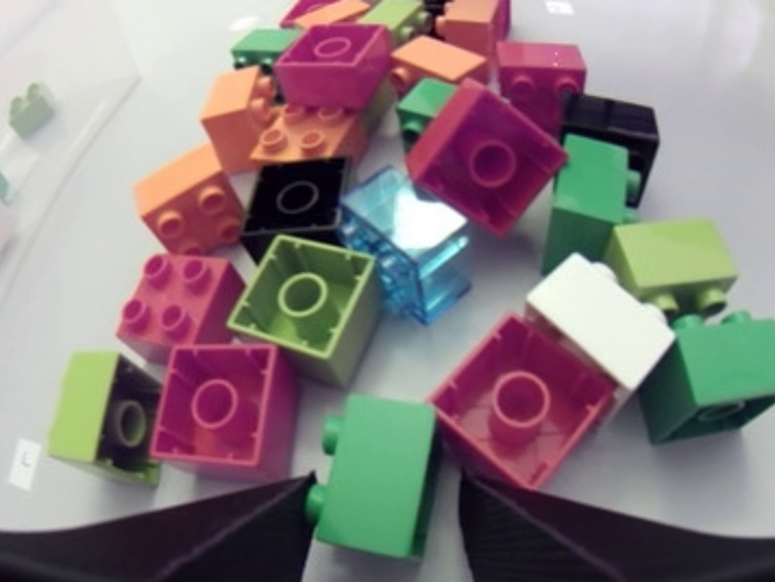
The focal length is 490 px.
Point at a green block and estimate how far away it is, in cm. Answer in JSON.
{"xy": [719, 380], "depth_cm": 9.1}
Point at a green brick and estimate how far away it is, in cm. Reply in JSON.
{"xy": [371, 508], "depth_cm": 9.3}
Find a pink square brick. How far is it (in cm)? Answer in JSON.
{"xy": [229, 399], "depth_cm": 12.5}
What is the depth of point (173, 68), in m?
0.248
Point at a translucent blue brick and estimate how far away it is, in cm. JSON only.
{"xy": [399, 227], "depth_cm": 12.1}
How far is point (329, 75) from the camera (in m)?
0.145
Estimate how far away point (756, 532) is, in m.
0.101
